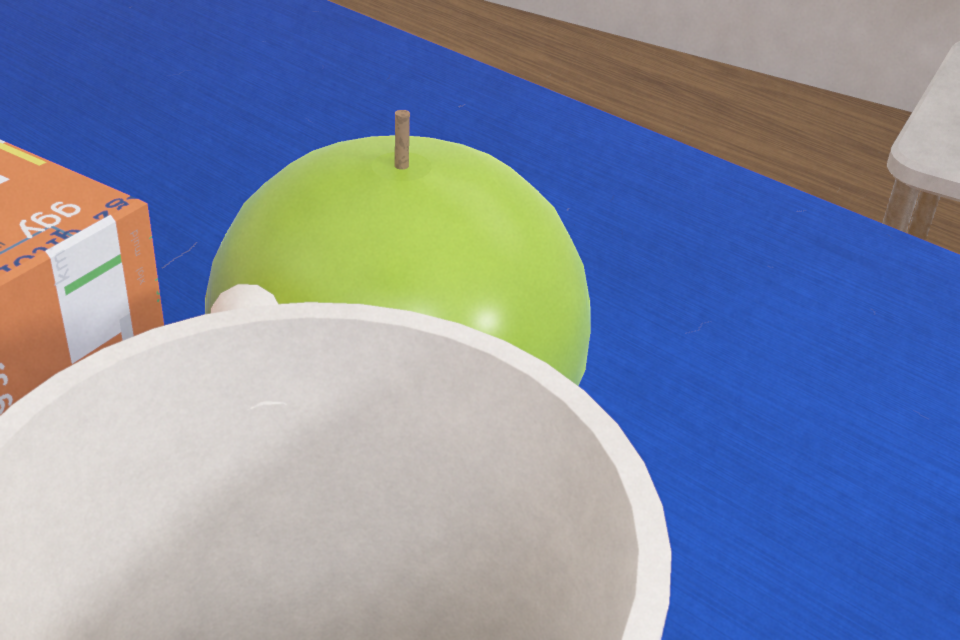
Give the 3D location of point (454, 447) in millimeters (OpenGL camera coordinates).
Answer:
(-3, -16, -143)

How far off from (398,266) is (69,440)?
7.3 cm

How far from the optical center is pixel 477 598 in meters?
0.156

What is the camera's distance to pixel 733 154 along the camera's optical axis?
221.7cm

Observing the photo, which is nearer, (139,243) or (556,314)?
(139,243)

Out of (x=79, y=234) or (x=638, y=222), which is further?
(x=638, y=222)

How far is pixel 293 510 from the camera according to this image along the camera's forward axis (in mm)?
154

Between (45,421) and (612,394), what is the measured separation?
158 millimetres

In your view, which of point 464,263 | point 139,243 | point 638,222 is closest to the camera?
point 139,243

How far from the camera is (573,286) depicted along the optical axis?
0.679 feet

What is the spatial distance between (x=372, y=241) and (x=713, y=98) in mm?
2320

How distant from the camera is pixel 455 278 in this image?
0.189 metres

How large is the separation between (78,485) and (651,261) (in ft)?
0.655

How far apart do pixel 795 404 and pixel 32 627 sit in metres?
0.180

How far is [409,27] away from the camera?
8.614 feet

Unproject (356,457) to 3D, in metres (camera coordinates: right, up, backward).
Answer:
(-0.016, -0.018, -0.149)

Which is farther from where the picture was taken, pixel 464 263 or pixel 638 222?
pixel 638 222

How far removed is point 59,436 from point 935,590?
166 mm

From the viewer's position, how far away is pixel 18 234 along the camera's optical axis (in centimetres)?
15.7

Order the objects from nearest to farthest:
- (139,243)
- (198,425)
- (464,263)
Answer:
(198,425), (139,243), (464,263)

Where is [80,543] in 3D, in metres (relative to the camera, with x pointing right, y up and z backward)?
(-0.046, -0.026, -0.134)

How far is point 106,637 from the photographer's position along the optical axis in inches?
5.70

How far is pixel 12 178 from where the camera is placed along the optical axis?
16.8 centimetres
